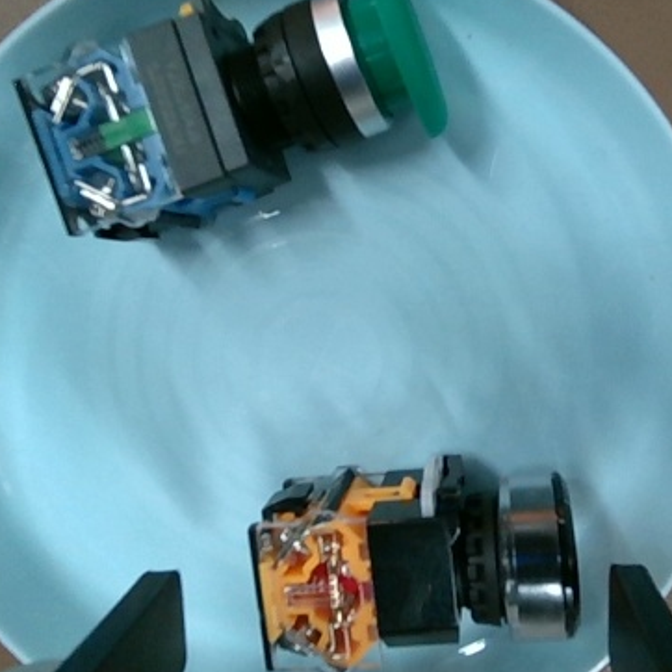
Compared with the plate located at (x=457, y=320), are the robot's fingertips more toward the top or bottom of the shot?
Bottom.

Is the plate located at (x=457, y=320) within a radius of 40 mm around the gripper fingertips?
No.

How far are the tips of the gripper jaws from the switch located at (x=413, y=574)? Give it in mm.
25 mm.

